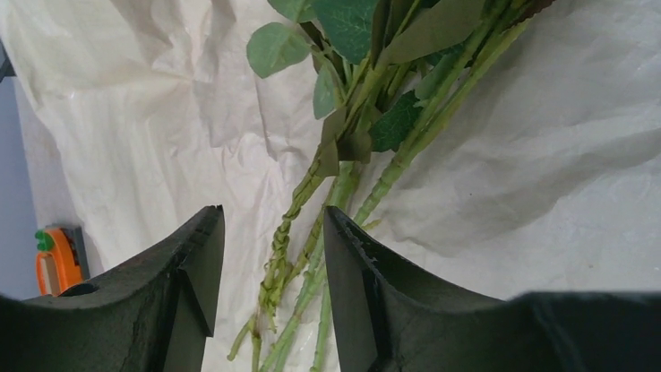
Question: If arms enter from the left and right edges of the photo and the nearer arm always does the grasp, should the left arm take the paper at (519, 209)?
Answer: No

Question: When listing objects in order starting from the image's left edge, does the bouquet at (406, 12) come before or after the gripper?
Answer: After

